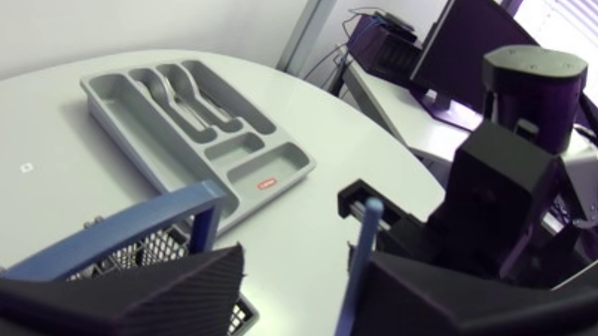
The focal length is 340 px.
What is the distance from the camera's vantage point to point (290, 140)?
0.620 metres

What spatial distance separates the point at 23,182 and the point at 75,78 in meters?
0.290

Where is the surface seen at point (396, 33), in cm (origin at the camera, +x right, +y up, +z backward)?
(39.6, 54.8, -125.8)

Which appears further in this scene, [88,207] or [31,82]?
[31,82]

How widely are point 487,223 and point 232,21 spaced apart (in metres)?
0.999

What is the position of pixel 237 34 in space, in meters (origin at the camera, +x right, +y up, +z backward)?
(-0.202, 0.435, -1.031)

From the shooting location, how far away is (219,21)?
915mm

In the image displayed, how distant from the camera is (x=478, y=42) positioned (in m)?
1.094

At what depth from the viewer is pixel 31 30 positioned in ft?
1.502

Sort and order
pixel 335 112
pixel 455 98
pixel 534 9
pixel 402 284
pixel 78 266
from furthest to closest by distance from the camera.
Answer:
1. pixel 534 9
2. pixel 455 98
3. pixel 335 112
4. pixel 78 266
5. pixel 402 284

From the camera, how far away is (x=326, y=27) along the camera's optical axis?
1385mm

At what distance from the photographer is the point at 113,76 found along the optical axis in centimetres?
51.5

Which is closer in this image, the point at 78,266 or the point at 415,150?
the point at 78,266

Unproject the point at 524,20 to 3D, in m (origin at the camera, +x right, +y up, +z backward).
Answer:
(1.399, 0.918, -1.606)

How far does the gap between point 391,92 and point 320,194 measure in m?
0.818

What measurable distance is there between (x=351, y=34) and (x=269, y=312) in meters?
1.293

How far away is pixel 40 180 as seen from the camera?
14.27 inches

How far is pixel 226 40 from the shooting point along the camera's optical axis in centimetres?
100.7

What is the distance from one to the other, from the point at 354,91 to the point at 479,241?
121.8cm

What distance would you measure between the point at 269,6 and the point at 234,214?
0.873m

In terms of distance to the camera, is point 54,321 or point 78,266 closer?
point 54,321

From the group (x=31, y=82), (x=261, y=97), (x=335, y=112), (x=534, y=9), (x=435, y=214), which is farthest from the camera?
(x=534, y=9)

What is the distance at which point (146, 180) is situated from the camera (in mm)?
454
